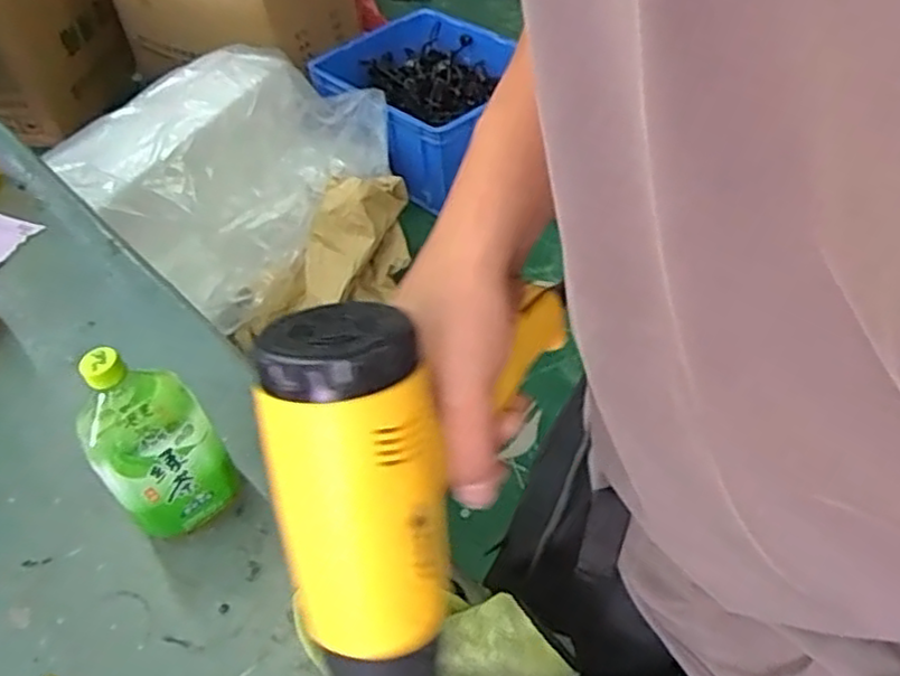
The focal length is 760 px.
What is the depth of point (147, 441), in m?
0.625
